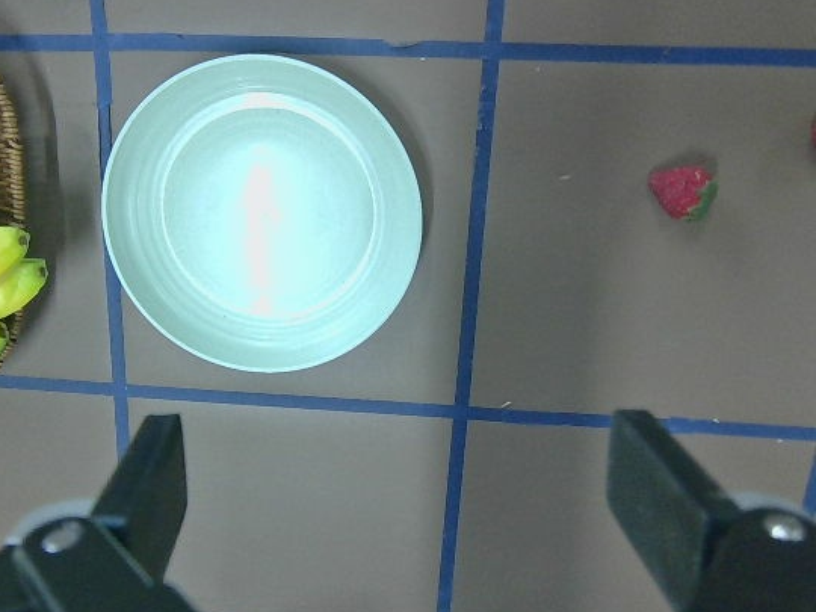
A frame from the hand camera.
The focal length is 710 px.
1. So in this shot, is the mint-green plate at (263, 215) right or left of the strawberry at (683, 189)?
Left.
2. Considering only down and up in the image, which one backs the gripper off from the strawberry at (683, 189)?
Down.
